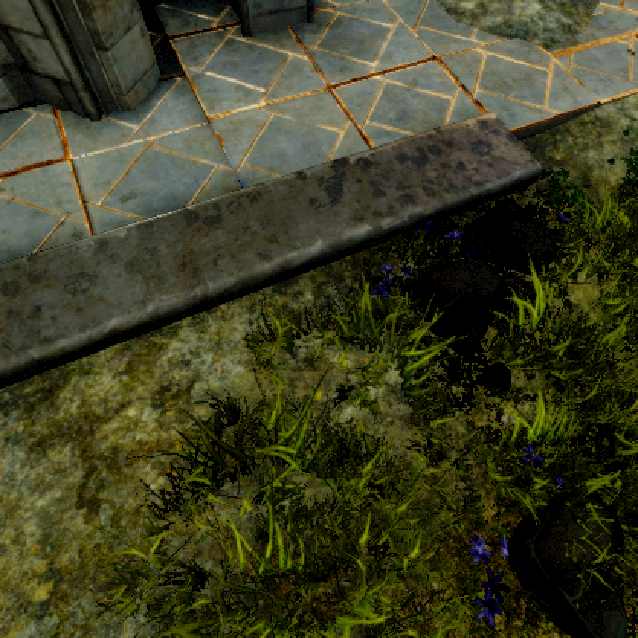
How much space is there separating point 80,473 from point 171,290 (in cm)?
109

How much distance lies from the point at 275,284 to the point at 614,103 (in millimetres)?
3554

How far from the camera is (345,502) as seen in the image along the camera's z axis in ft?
8.57

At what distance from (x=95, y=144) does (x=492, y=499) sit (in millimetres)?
3711

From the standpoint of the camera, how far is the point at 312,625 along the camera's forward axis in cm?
237

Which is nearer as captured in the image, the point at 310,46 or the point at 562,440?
the point at 562,440

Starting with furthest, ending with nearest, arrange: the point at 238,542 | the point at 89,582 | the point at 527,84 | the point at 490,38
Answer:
the point at 490,38, the point at 527,84, the point at 89,582, the point at 238,542

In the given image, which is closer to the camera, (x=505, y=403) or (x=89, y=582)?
(x=89, y=582)

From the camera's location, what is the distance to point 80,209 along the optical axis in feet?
11.6

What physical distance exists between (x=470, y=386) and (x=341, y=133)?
2.24m

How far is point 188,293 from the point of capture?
3.09 metres

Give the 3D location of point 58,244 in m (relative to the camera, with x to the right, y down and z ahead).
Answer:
(-1.71, -0.51, 3.40)

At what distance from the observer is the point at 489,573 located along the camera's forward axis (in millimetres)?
2309

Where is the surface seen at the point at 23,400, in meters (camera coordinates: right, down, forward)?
(-1.70, 0.45, 3.09)

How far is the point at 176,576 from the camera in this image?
2.46 meters

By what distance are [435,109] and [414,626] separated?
363 centimetres

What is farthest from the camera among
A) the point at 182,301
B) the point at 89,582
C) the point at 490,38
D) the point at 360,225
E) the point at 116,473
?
the point at 490,38

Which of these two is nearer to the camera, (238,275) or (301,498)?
(301,498)

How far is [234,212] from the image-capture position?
3357mm

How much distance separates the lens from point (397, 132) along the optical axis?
151 inches

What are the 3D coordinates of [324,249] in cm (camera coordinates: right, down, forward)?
(5, -48, 325)

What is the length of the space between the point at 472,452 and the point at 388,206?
172 centimetres

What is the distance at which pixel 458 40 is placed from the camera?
173 inches
